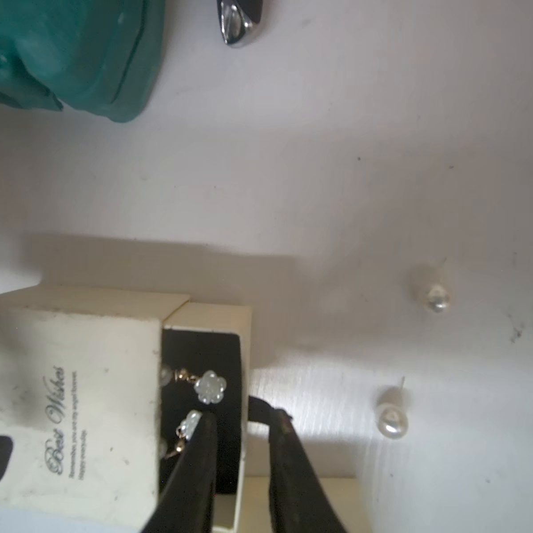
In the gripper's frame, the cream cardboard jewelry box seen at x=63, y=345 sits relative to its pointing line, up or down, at 14 millimeters up.
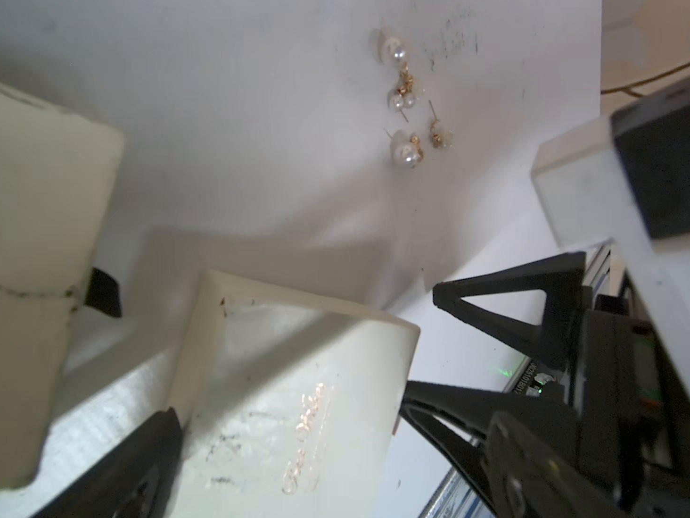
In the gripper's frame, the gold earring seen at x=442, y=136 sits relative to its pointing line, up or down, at 59 millimeters up.
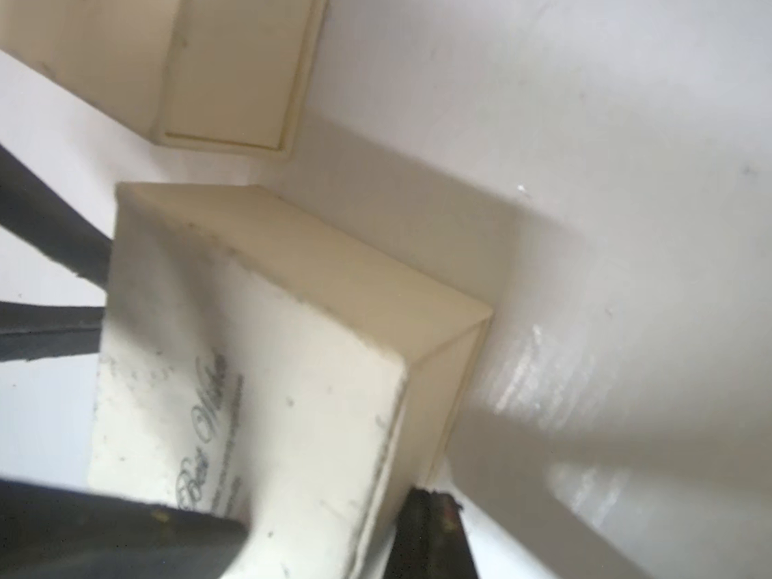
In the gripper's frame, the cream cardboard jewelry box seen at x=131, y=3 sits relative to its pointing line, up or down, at 91 millimeters up.
